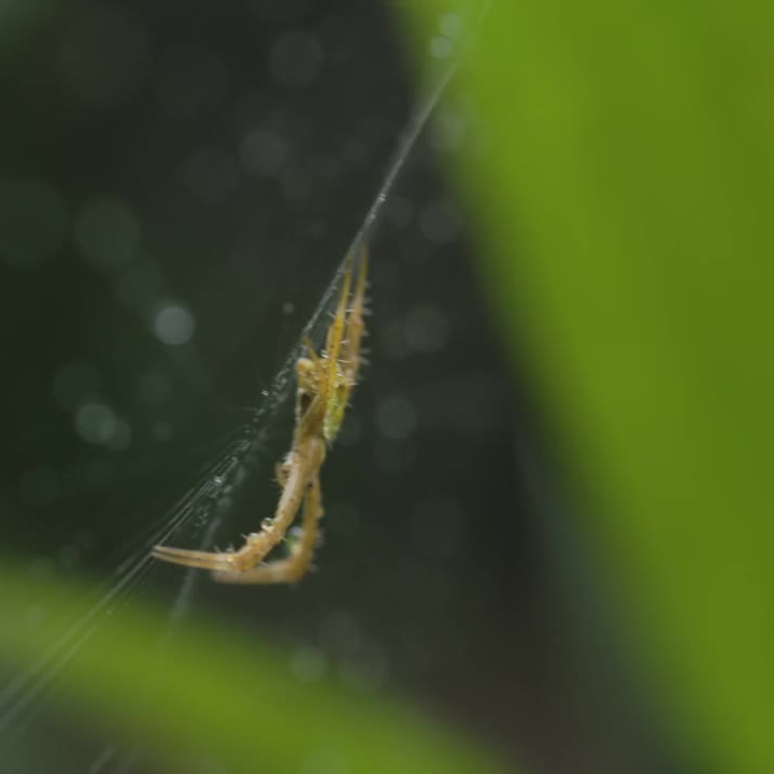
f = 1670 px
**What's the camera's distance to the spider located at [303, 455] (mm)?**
Around 90 millimeters.

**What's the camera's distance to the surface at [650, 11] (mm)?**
Around 73 millimeters.

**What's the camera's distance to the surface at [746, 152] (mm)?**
Around 75 millimeters.

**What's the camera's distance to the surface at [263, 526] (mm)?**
Around 92 millimeters.

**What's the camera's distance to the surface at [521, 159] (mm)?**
Around 79 millimeters.

